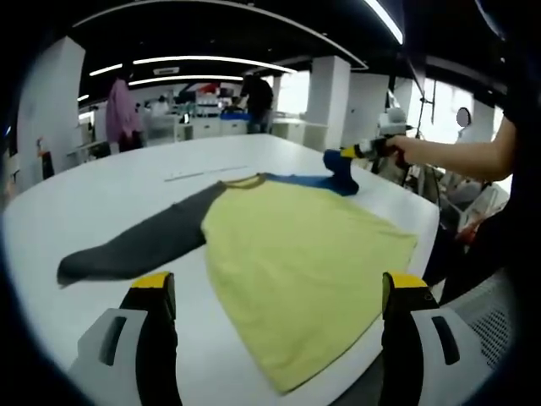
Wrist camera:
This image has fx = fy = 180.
camera to the spot at x=267, y=316 distance pls
I need it in cm.
Answer:
16.4 centimeters
camera to the spot at x=210, y=150 distance pls
I need it in cm.
Answer:
74.5 centimeters
camera to the spot at x=357, y=331 distance pls
I need it in cm.
Answer:
14.7 centimeters
